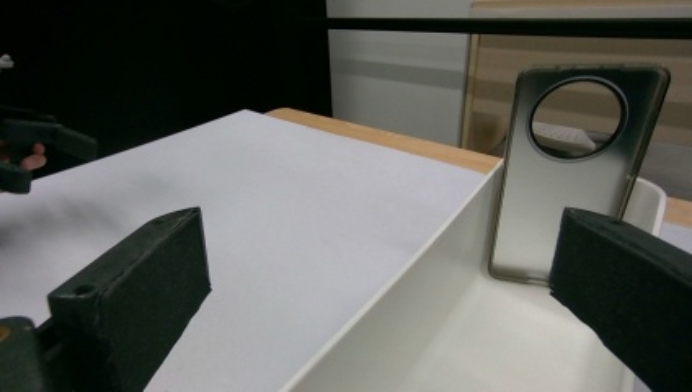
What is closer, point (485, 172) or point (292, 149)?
point (485, 172)

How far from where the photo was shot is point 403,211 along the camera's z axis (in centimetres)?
38.6

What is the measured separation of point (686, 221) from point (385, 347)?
1.282ft

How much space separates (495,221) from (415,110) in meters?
1.411

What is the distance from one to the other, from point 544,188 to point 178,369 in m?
0.287

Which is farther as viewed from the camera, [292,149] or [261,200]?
[292,149]

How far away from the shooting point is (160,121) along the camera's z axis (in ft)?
3.658

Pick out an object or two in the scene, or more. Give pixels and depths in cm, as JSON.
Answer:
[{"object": "phone case", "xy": [573, 164], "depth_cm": 24.3}]

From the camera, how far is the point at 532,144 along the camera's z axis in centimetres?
24.6

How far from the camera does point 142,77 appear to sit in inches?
40.41

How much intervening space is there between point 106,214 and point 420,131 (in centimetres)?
143.4

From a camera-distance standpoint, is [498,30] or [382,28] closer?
[498,30]

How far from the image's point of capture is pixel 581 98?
121.7 cm

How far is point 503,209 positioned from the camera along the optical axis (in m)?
0.269

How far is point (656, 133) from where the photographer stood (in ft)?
3.715

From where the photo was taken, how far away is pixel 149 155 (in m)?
0.573

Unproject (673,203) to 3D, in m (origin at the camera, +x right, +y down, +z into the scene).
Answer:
(0.370, 0.009, 0.398)

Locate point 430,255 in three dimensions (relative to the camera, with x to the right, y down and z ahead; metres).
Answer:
(0.047, 0.033, 0.198)
